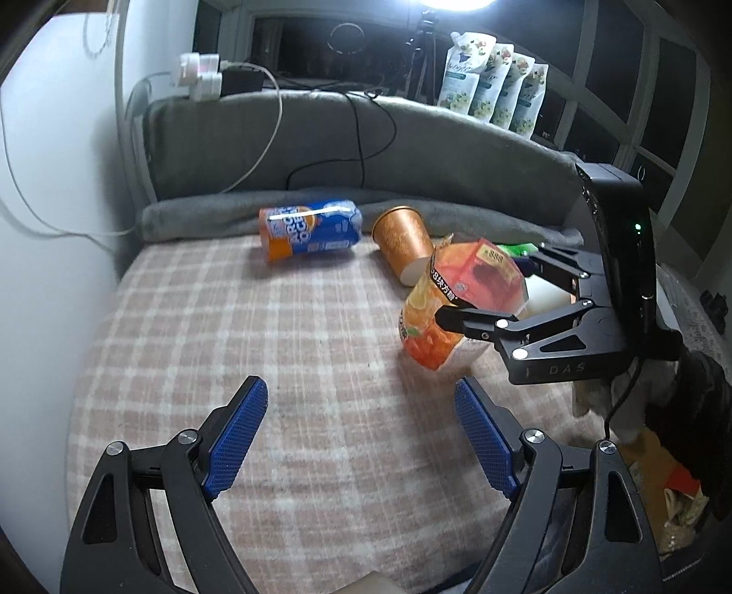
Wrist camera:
What's the distance from my viewpoint to the surface at column 469, row 213? No need to be exact. Tell me briefly. Answer: Estimated at 423 millimeters.
How far is the surface at column 477, row 370 to the surface at column 469, row 213? No need to be exact. Answer in a sentence. Answer: The distance is about 278 millimeters.
depth of the surface at column 536, row 264
No need to be exact. Answer in a sentence. Answer: That's 200 millimeters.
Estimate how far the surface at column 536, row 264 lies from the surface at column 358, row 143 in the physical scene. No need to be exact. Answer in a sentence. Answer: They're about 287 millimeters apart.
Estimate how far from the lens the surface at column 477, row 370 is. No need to be exact. Tell me briefly. Answer: Somewhere near 261 millimeters.
The surface at column 450, row 71 — depth? No need to be exact. Tell me briefly. Answer: About 433 millimeters from the camera.
whats closer to the camera the surface at column 581, row 222 or the surface at column 540, row 167
Answer in a sentence. Answer: The nearer one is the surface at column 540, row 167.
Checking: how far is the surface at column 358, row 143 from my camera right now? No need to be exact. Tell me briefly. Answer: Around 351 millimeters.
